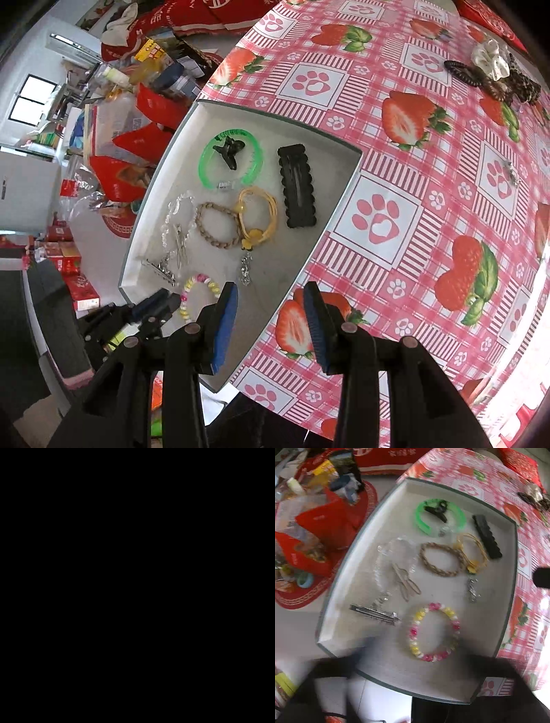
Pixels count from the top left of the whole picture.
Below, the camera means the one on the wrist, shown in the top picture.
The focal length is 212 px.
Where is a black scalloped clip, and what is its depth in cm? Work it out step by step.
Location: (297, 186)
Endpoints: (283, 188), (312, 184)
Size in the image = √((312 − 283)² + (188 − 184)²) = 29 px
Real size ≈ 2.8 cm
Depth = focal length × real size / size in the image = 212 × 2.8 / 29 = 20.5 cm
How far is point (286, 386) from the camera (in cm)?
19.8
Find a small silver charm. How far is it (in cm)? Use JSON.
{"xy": [246, 271], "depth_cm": 21.3}
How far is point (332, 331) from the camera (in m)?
0.08
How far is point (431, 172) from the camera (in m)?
0.16
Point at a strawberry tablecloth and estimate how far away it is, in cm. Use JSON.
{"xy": [412, 224], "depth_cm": 16.4}
